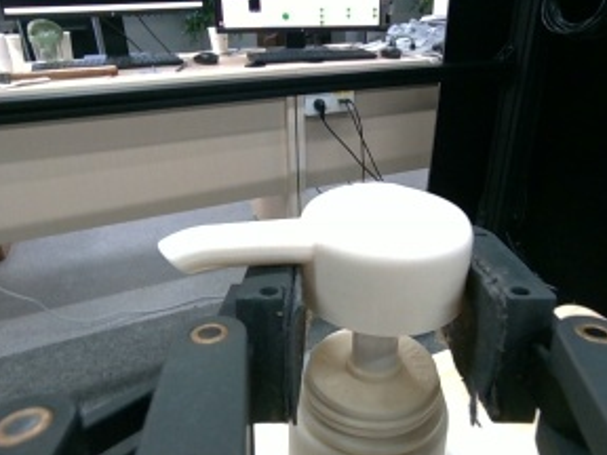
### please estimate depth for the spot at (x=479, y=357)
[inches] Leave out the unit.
3.3

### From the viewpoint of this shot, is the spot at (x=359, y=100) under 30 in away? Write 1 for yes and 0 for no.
0

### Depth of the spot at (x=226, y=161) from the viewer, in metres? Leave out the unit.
1.464

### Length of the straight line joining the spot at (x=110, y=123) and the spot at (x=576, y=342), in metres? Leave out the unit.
1.393

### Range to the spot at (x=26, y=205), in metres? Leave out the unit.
1.315

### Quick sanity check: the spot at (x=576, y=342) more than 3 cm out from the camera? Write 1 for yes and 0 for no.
1

